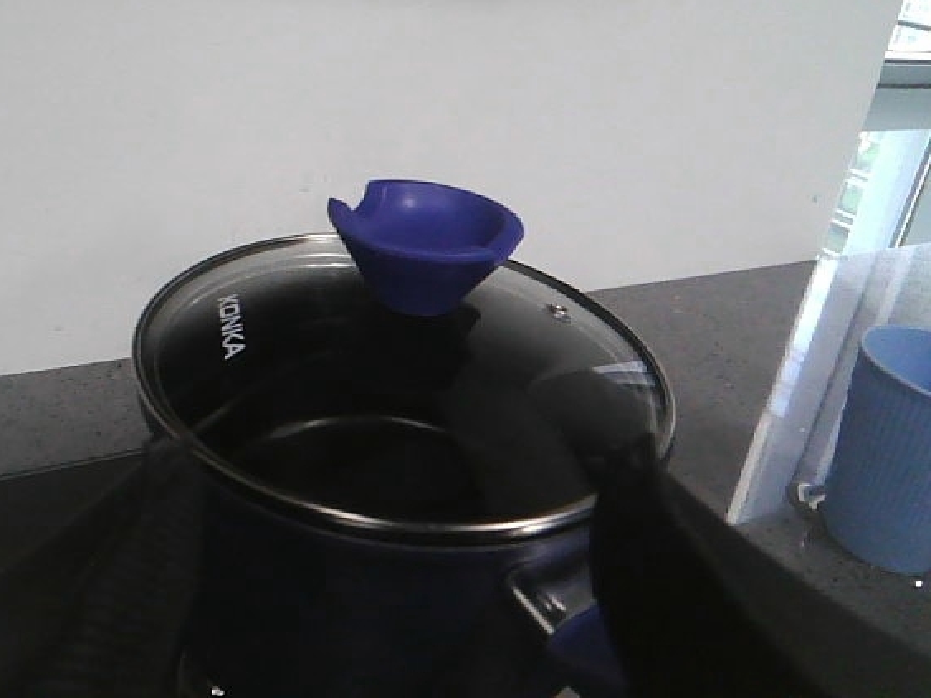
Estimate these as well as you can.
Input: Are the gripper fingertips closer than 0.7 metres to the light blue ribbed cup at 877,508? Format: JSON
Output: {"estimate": true}
